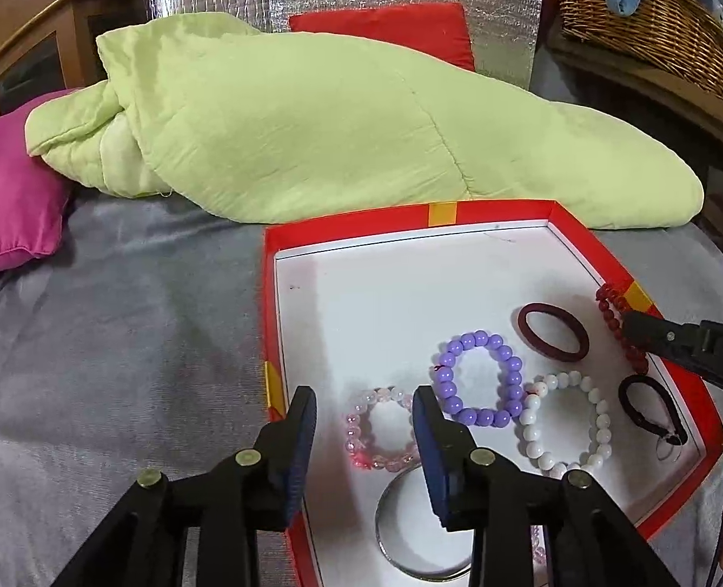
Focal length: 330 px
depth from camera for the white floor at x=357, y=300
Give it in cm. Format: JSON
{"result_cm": 22.0}
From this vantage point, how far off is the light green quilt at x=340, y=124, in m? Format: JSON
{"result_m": 0.241}
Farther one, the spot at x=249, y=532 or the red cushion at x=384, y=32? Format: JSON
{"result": "red cushion at x=384, y=32"}
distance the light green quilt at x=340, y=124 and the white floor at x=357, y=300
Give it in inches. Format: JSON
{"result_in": 5.6}
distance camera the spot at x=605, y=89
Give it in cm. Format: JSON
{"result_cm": 65.5}
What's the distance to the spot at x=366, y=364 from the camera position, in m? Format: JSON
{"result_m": 0.186}
